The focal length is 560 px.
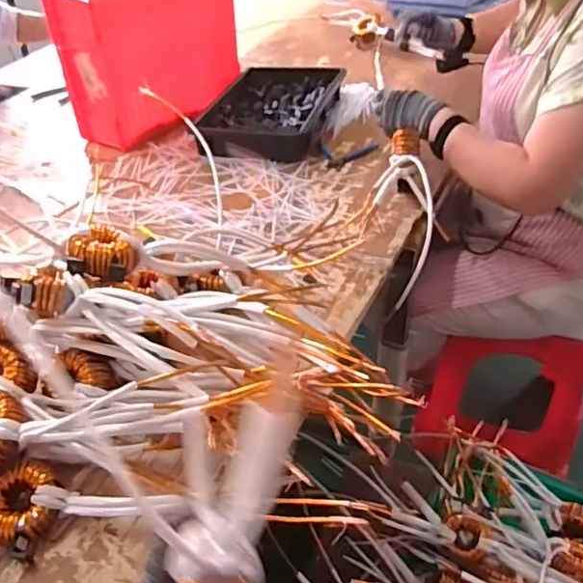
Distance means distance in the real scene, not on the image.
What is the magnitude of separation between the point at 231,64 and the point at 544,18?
0.631 m

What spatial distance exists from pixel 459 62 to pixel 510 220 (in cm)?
42.9

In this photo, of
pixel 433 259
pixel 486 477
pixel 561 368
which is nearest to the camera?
pixel 486 477

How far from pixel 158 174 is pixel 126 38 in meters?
0.248

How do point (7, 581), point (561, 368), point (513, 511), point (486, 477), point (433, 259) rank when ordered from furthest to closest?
point (561, 368)
point (433, 259)
point (486, 477)
point (513, 511)
point (7, 581)

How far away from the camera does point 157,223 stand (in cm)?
96.3

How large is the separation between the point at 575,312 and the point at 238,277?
64.3 cm

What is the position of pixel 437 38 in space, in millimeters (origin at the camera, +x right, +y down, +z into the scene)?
(286, -493, 1215)

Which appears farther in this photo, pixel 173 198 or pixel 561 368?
pixel 561 368

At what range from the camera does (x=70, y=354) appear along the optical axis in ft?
1.991

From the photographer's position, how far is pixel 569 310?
1040 mm

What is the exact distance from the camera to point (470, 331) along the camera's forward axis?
1070 mm

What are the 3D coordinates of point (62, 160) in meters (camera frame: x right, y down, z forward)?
(-0.492, -0.274, 1.220)

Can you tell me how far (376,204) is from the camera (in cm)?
95.4

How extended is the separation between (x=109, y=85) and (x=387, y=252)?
2.185 ft

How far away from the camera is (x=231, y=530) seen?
11.98 inches

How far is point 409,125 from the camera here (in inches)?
39.24

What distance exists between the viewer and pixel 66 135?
1326 millimetres

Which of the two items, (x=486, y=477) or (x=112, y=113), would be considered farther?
(x=112, y=113)

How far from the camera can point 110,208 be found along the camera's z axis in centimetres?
101.7

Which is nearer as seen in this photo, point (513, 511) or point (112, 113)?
point (513, 511)

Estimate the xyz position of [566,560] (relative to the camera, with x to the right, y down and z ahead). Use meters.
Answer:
(0.391, 0.385, 0.786)

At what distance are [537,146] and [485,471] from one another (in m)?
0.524
